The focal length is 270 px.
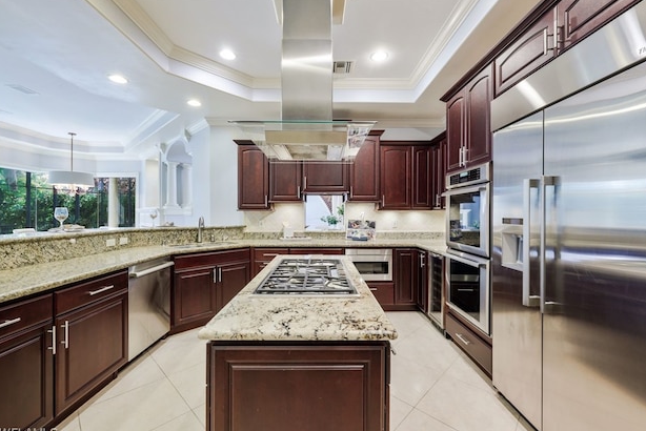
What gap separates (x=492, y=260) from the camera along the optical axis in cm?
202

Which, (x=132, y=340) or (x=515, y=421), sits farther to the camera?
(x=132, y=340)

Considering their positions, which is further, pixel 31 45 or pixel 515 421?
pixel 31 45

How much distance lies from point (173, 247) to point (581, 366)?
141 inches

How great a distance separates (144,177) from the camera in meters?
6.86

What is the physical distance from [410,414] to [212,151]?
4105 millimetres

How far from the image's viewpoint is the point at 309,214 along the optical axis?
4.33m

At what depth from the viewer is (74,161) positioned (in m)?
6.96

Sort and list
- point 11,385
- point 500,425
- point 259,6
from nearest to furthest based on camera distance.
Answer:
point 11,385 → point 500,425 → point 259,6

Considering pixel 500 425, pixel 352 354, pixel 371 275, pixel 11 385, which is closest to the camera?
pixel 352 354

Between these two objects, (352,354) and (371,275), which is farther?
(371,275)

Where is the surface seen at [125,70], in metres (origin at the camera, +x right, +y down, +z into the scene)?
(-2.02, -1.48, 2.82)

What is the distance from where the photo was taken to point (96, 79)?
3.00 meters

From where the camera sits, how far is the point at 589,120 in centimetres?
127

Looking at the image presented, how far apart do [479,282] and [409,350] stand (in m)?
0.99

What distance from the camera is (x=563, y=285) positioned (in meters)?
1.39

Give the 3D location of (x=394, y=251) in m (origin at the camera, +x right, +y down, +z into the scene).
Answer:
(0.94, 0.48, 3.60)

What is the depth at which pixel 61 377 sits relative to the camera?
1675 millimetres

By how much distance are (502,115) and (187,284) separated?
331 cm

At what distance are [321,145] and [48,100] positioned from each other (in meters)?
5.23

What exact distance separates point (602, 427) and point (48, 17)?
417 centimetres

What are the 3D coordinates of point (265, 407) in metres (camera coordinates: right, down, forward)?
(-0.21, 0.71, 0.99)

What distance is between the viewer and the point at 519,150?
1.73m
